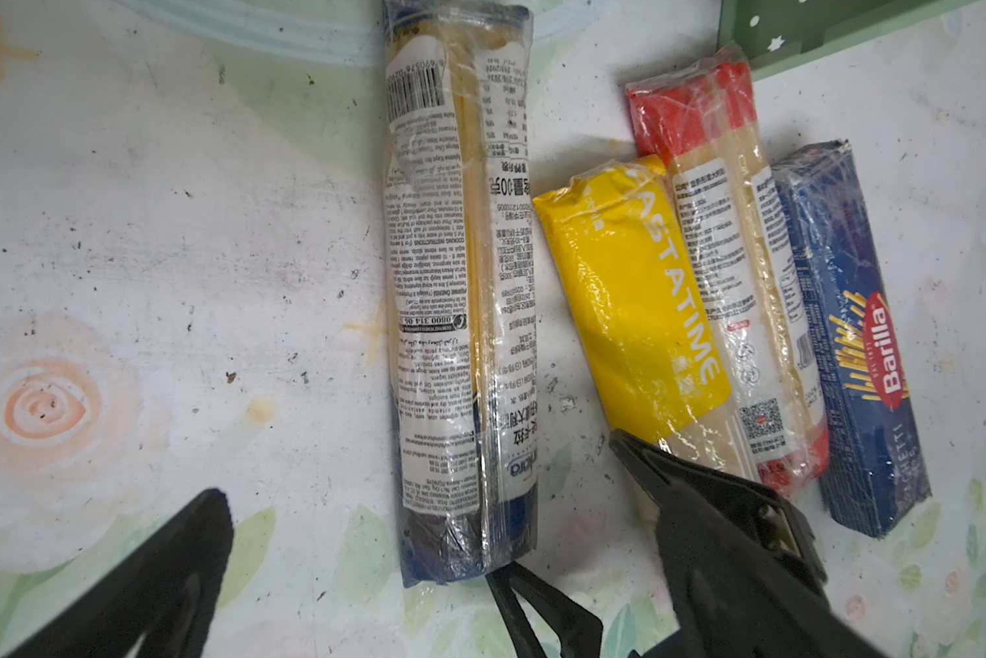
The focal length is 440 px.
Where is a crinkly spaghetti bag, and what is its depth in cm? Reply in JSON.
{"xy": [457, 45], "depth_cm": 20.6}
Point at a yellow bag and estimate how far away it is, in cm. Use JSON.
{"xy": [609, 220], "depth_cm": 23.8}
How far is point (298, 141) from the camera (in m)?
0.212
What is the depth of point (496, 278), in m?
0.212
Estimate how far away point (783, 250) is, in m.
0.276
